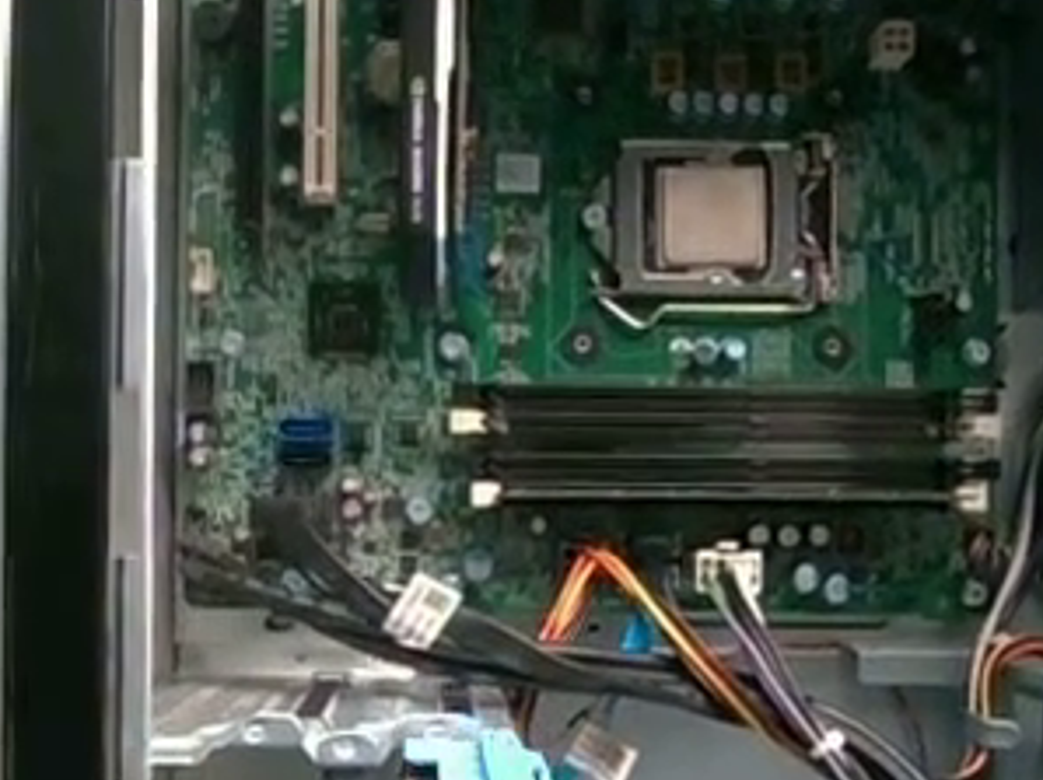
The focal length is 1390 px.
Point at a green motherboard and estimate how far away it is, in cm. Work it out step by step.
Pixel: (691, 131)
Edges: (184, 205), (999, 225)
Size in pixels = sqrt((999 - 184)**2 + (225 - 205)**2) = 815 px
Actual size ~ 24.5 cm
Depth = focal length * actual size / size in pixels = 1390 * 24.5 / 815 = 41.8 cm
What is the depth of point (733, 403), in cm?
40.9
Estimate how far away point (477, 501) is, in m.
0.39
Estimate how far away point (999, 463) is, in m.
0.40
